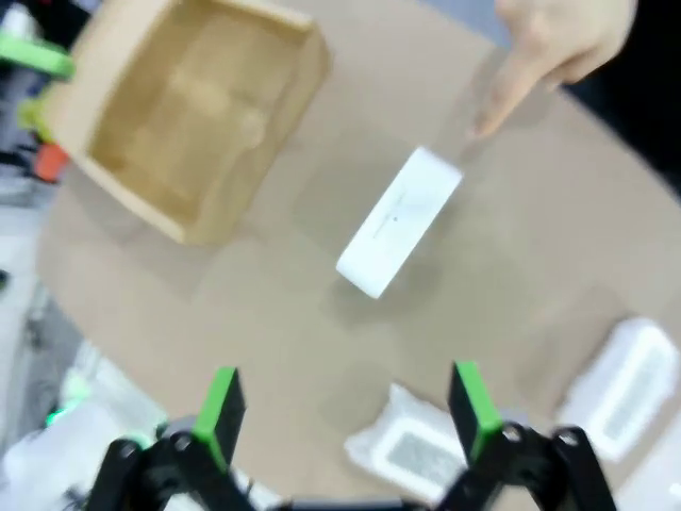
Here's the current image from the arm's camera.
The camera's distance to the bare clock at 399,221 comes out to 323 mm.
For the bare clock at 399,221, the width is 48 mm.
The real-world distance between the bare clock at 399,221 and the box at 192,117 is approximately 287 mm.
